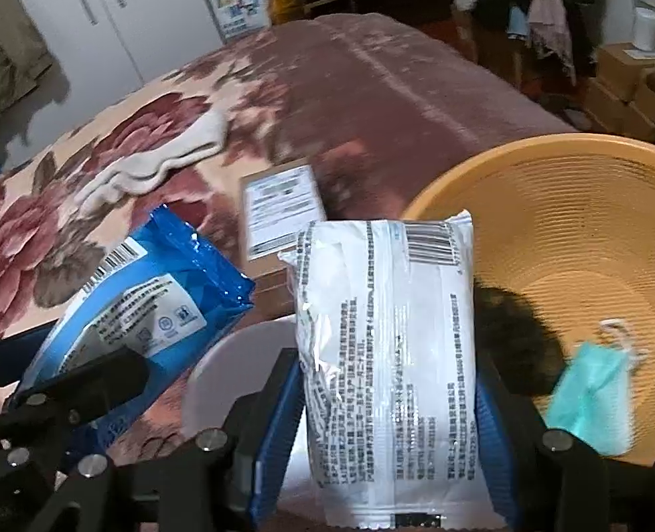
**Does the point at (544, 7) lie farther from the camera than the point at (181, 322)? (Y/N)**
Y

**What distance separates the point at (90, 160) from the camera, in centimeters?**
93.7

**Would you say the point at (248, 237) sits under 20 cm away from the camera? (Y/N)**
N

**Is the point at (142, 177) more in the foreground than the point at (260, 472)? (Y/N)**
N

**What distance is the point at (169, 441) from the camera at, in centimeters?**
35.2

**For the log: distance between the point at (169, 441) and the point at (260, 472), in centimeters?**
34.1

